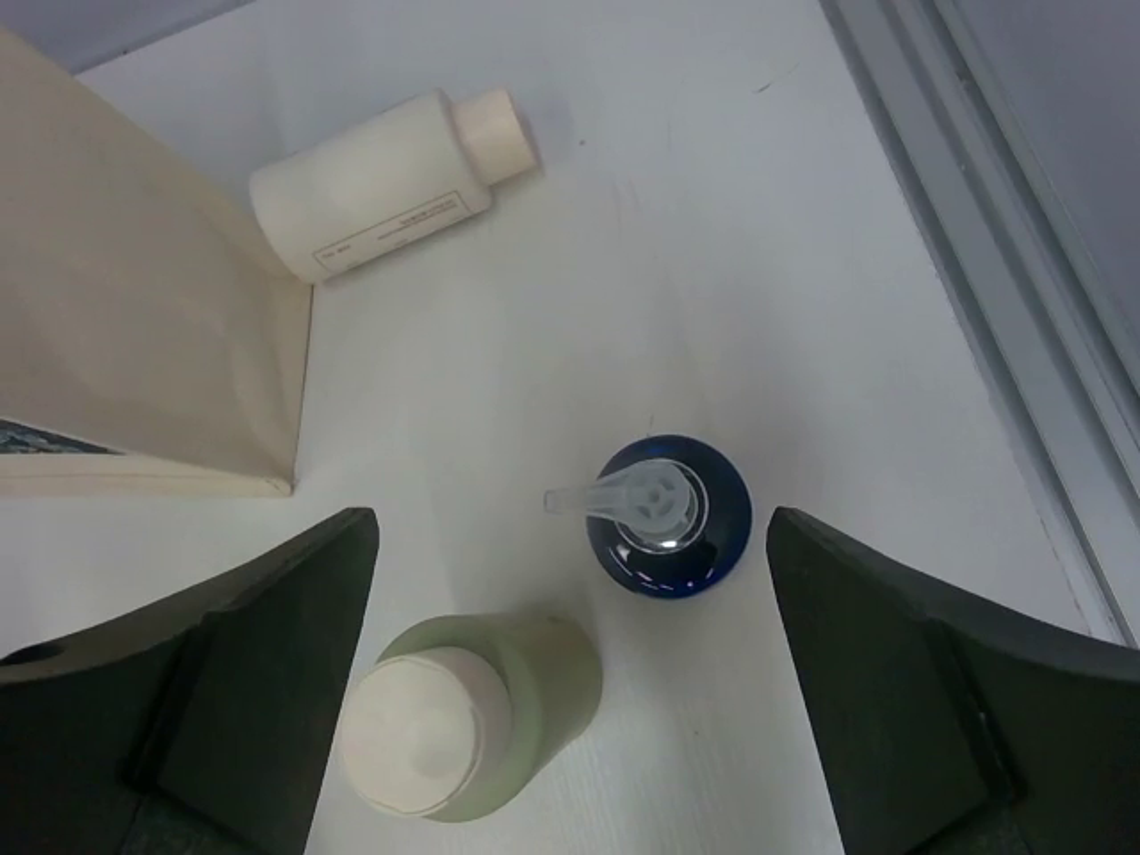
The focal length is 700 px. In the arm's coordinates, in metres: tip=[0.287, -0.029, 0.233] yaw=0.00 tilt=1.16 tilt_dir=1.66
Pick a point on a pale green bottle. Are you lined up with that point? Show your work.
Pale green bottle: at (467, 713)
Going straight down, the gripper lands at: (666, 587)
Error right in the image ≈ -0.047 m
Error up in the image ≈ -0.045 m
Image right, in the arm's axes = (cos(yaw), sin(yaw)) = (cos(0.00), sin(0.00)) = (1.000, 0.000)
Image up, in the arm's axes = (-sin(yaw), cos(yaw)) = (0.000, 1.000)
Move = error right * image right + error up * image up = -0.047 * (1.000, 0.000) + (-0.045) * (0.000, 1.000) = (-0.047, -0.045) m
New position = tip + move = (0.287, -0.029) + (-0.047, -0.045) = (0.240, -0.074) m
Distance to move = sqrt((-0.047)^2 + (-0.045)^2) = 0.065 m
Lined up (within 0.02 m)? 0.065 >= 0.02, so no
